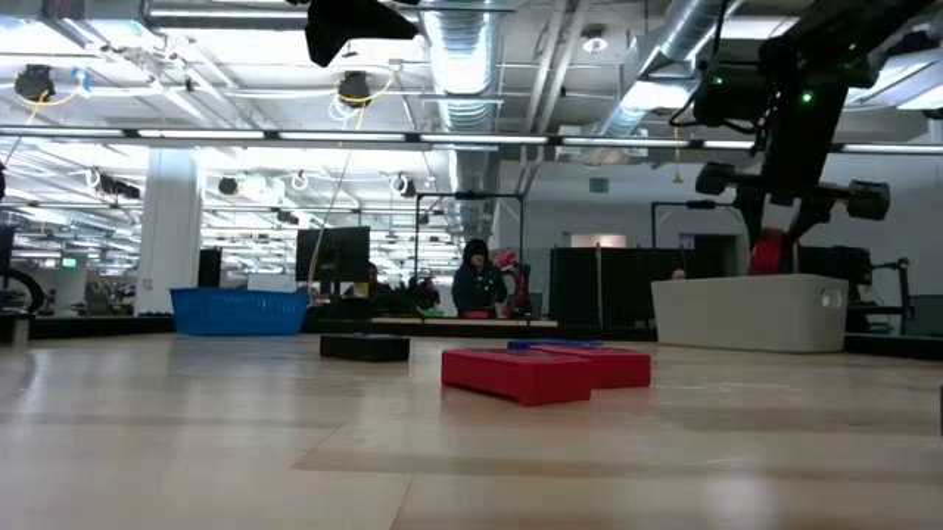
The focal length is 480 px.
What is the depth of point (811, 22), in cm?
45.0
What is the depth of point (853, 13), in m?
0.436
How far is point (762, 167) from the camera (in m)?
0.529
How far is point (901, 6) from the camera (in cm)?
42.8
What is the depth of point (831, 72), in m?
0.449
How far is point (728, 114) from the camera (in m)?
0.514
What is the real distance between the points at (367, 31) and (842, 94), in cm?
44.0
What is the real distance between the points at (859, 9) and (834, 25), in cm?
2.1
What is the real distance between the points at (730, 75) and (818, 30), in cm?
7.9
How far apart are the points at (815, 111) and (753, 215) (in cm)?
12.6
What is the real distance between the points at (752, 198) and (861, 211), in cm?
9.8
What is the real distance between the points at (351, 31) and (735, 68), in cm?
39.0
